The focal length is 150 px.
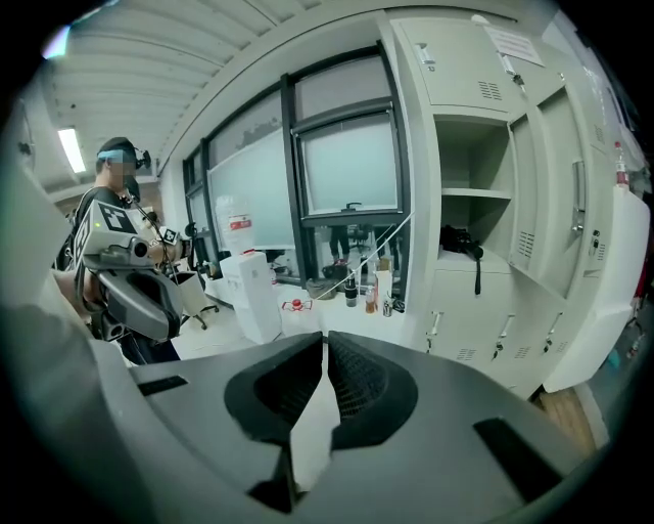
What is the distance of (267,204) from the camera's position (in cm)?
158.3

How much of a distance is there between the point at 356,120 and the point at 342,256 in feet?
3.819

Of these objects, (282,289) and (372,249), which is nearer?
(372,249)

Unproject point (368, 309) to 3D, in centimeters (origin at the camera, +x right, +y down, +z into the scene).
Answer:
(30.9, 37.5, 111.1)

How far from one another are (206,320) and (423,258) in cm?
247.7

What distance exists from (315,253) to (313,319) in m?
0.649

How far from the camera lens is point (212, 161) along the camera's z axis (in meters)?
1.883

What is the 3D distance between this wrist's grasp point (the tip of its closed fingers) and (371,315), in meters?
1.100

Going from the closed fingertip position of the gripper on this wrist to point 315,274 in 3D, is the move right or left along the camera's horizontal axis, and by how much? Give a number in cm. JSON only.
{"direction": "left", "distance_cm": 11.8}

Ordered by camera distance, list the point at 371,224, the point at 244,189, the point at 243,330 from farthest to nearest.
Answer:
the point at 244,189 → the point at 243,330 → the point at 371,224

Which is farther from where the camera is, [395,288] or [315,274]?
[315,274]

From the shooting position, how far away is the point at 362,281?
136.9cm

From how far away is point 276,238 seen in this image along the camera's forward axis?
166.5cm

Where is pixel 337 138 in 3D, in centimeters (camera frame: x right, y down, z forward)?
(8.7, -100.2, 108.6)

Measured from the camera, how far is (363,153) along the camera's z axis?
104.9cm

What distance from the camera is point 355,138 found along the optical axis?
1.032 m

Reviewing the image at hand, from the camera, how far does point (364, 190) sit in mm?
1142

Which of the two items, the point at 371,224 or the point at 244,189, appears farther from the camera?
the point at 244,189

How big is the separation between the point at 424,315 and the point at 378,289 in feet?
1.912

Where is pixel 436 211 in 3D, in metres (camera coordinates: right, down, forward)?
(0.306, -0.135, 0.368)

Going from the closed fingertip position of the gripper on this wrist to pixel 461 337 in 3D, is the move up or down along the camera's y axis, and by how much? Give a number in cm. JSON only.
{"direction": "down", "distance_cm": 22.8}

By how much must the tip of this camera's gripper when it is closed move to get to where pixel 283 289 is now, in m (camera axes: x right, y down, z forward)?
(-0.472, 0.269, 1.534)

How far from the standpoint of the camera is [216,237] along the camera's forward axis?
2228 mm

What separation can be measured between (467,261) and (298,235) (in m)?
1.265

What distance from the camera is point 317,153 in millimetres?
1199

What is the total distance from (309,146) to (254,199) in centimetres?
86.6

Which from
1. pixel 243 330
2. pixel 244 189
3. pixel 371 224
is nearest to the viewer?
pixel 371 224
